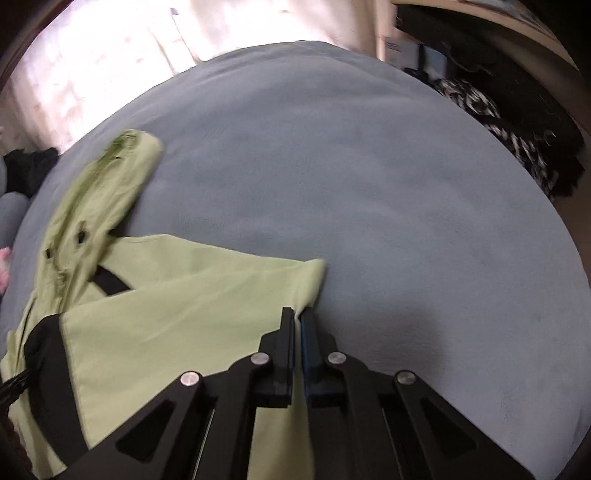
Next: pixel (x=194, y=311) or pixel (x=301, y=165), which is closer to the camera? Reply in plain English. Answer: Pixel (x=194, y=311) is closer to the camera.
How far apart are pixel (x=356, y=141) and pixel (x=301, y=165) in real space, point to point? No need to be exact. Reply in plain English. Answer: 7 cm or so.
Say which is nearer to the lens: pixel (x=433, y=211) or pixel (x=393, y=84). Reply in plain English. Answer: Looks like pixel (x=433, y=211).
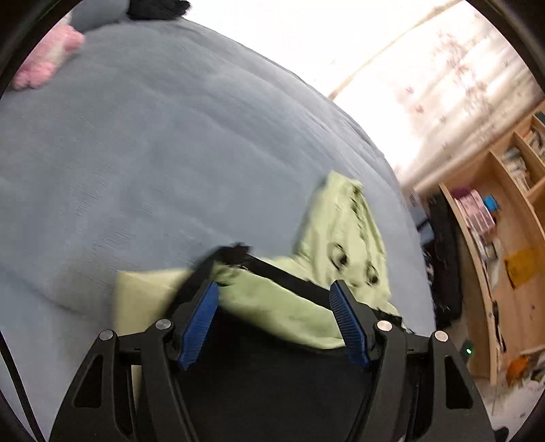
Next: pixel (x=171, y=189) or pixel (x=352, y=129), which is closer to the camera? Reply in plain English. Answer: Pixel (x=171, y=189) is closer to the camera.
How far apart are pixel (x=352, y=129) and pixel (x=171, y=189) in real space, point to point? No need to be exact. Reply in plain English. Answer: 86 cm or so.
Say which is nearer to the lens: pixel (x=310, y=264) or pixel (x=108, y=291). Reply in plain English. Answer: Looks like pixel (x=108, y=291).
